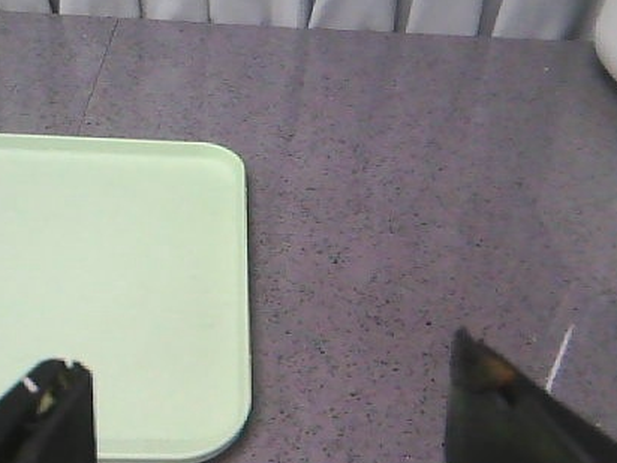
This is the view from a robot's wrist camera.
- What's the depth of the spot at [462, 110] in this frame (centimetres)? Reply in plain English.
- The depth of the spot at [462, 110] is 63.8 centimeters.
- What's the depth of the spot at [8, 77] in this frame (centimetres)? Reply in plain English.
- The depth of the spot at [8, 77] is 60.6 centimeters.
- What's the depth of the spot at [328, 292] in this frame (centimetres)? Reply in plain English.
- The depth of the spot at [328, 292] is 44.4 centimeters.
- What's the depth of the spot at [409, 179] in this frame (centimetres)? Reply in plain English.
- The depth of the spot at [409, 179] is 54.8 centimeters.
